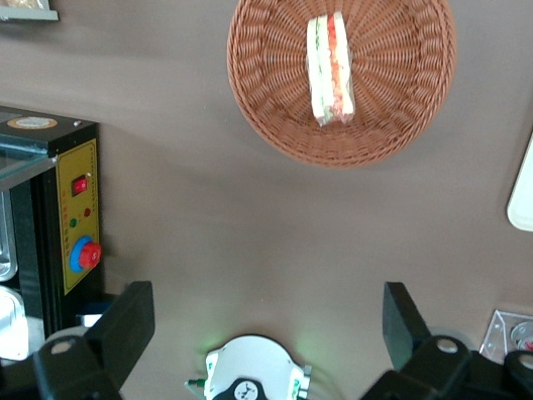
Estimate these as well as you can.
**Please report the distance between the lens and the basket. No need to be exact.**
548 mm

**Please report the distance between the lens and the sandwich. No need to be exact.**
480 mm

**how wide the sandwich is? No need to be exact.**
52 mm

